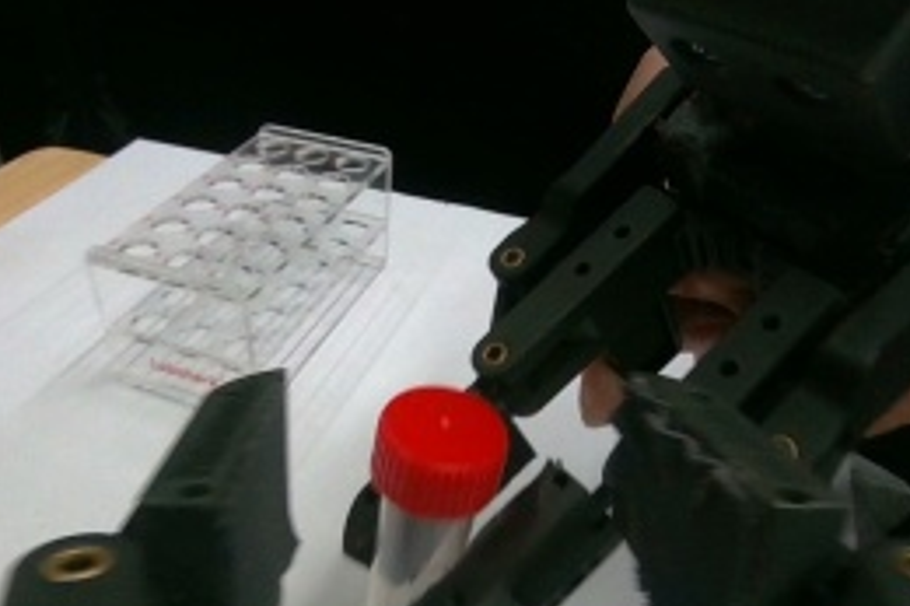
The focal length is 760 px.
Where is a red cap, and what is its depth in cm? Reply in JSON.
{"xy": [442, 432], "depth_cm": 11.9}
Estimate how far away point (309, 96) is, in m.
1.02
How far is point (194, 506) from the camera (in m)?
0.08
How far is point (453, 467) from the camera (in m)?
0.11
